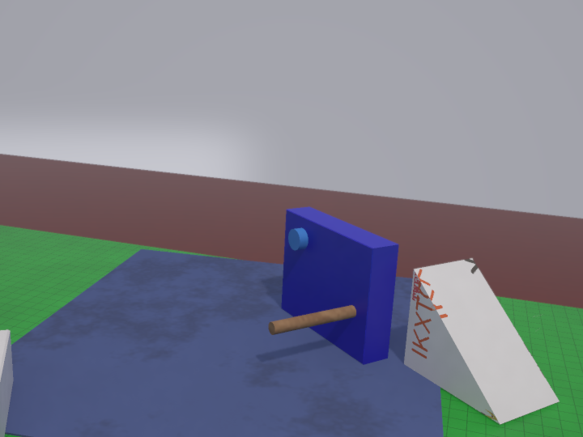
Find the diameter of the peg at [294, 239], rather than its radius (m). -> 0.015 meters.
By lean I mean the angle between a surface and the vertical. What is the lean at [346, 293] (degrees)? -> 0 deg.
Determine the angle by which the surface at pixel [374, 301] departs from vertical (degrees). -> 0 deg.
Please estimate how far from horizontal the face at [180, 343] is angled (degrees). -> 0 deg.
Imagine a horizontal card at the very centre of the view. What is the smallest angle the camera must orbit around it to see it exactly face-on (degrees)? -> 75 deg.
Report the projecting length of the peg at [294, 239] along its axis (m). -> 0.007 meters.
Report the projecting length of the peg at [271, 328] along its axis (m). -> 0.061 meters.
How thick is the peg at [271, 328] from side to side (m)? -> 0.008 meters.
